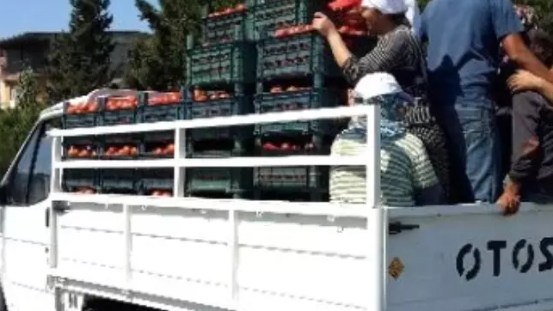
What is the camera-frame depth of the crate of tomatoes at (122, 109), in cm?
699.0
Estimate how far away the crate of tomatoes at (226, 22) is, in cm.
629.7
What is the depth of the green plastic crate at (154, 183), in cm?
614.5
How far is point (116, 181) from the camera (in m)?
6.484
